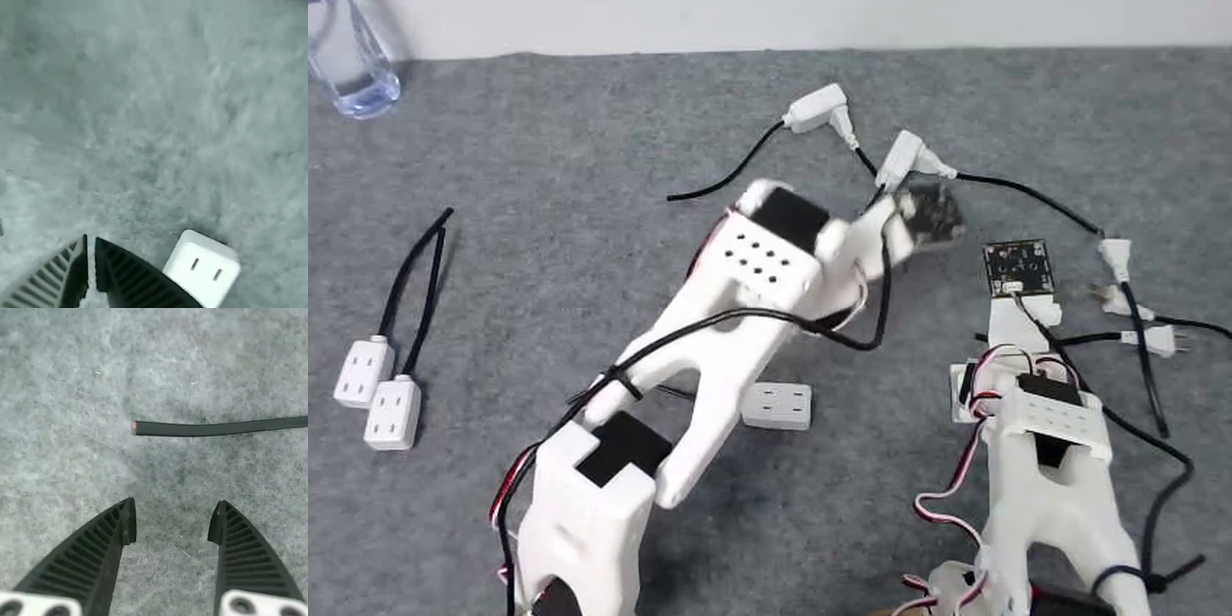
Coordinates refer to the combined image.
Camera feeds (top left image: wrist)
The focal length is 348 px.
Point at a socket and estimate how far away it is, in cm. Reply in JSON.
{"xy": [202, 268], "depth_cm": 16.6}
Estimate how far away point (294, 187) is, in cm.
16.7
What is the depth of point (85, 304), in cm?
20.3
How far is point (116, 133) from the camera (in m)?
0.17
